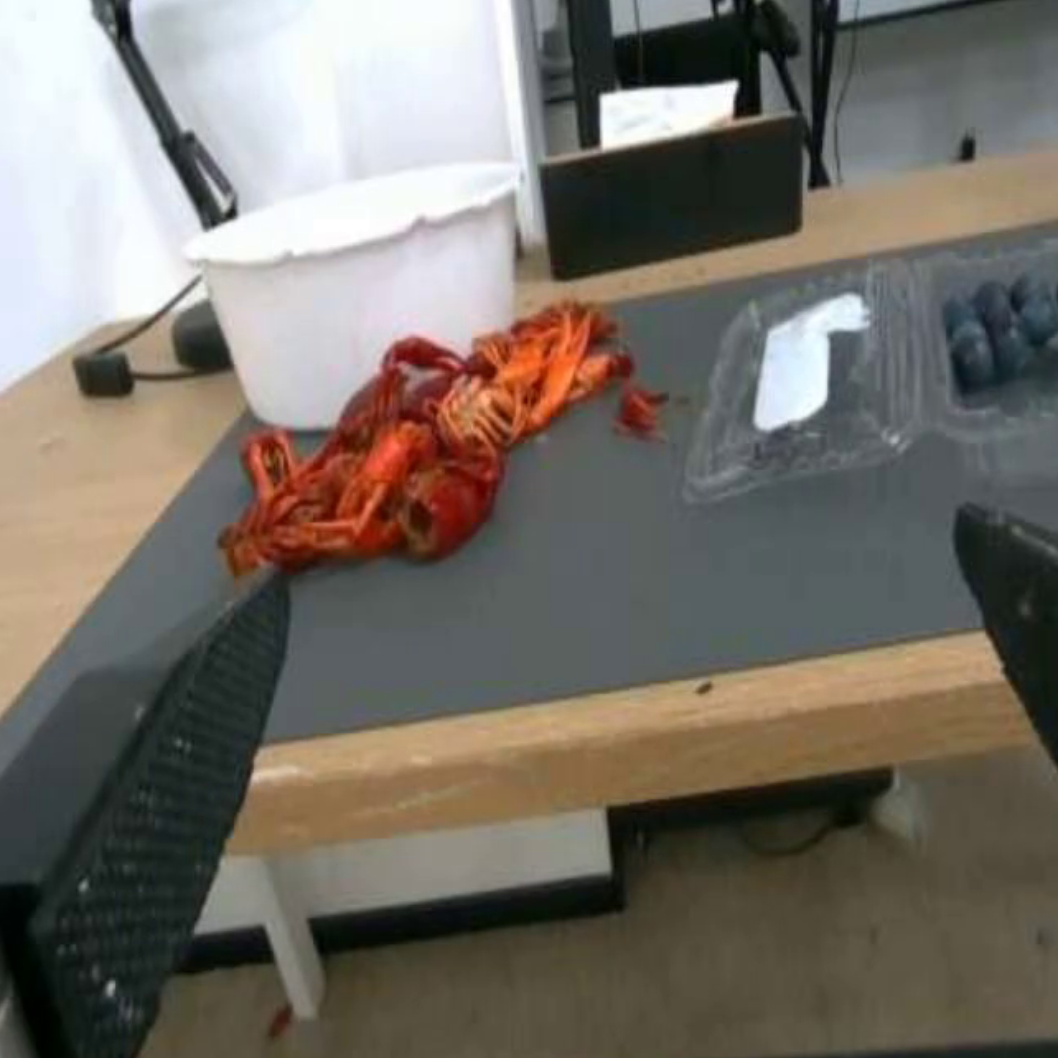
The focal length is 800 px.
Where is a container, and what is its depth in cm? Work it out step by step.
Location: (345, 271)
Opposite edges: (227, 345), (513, 226)
Apparent span = sqrt((513 - 227)^2 + (345 - 226)^2) = 310 px
True span ≈ 18.8 cm
Distance = focal length * true span / apparent span = 800 * 18.8 / 310 = 48.5 cm
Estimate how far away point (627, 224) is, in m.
0.69
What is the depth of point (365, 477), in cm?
35.2
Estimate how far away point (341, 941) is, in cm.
119.8
